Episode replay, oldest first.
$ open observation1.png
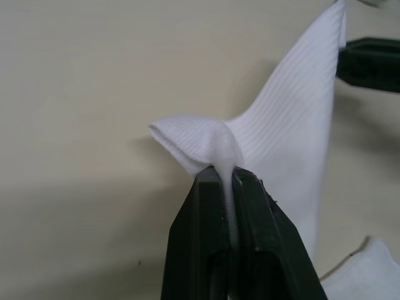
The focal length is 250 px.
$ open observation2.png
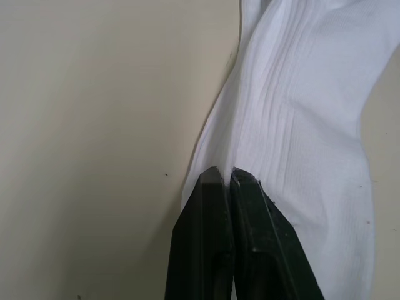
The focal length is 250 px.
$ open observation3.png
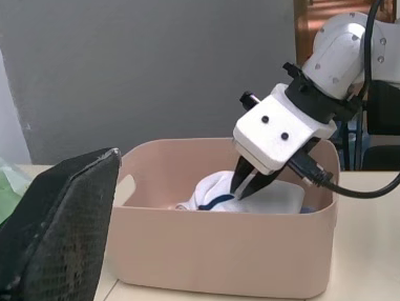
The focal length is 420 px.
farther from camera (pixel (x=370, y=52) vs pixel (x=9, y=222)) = pixel (x=370, y=52)
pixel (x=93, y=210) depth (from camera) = 3.3in
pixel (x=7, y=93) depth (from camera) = 34.0in
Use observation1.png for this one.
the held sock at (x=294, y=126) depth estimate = 4.9in
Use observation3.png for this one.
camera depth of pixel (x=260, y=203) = 16.0in
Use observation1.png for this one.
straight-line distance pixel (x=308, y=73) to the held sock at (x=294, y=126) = 1.2in
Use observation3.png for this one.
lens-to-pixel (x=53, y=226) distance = 2.6in
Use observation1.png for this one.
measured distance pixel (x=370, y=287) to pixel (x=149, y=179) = 5.4in
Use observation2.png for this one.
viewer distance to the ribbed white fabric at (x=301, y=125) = 4.4in
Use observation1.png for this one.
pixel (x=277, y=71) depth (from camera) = 5.2in
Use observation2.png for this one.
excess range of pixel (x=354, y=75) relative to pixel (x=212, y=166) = 1.6in
